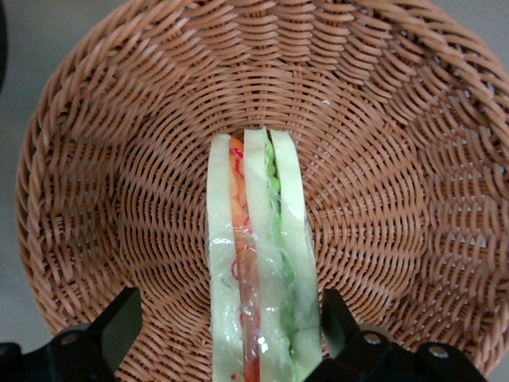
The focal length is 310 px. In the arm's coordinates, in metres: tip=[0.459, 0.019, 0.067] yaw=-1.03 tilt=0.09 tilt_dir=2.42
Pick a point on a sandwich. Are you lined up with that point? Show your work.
Sandwich: at (256, 263)
Spot straight below the gripper: (233, 293)
Error right in the picture ≈ 0.014 m
Error up in the picture ≈ 0.025 m
Picture right, in the arm's axes = (cos(yaw), sin(yaw)) = (cos(-1.03), sin(-1.03)) = (0.515, -0.857)
Picture up, in the arm's axes = (-sin(yaw), cos(yaw)) = (0.857, 0.515)
Move = error right × picture right + error up × picture up = 0.014 × (0.515, -0.857) + 0.025 × (0.857, 0.515) = (0.029, 0.001) m
Target = tip + move = (0.459, 0.019) + (0.029, 0.001) = (0.488, 0.020) m
Length of the move = √(0.029² + 0.001²) = 0.029 m
Lined up (within 0.02 m)? 0.029 ≥ 0.02, so no
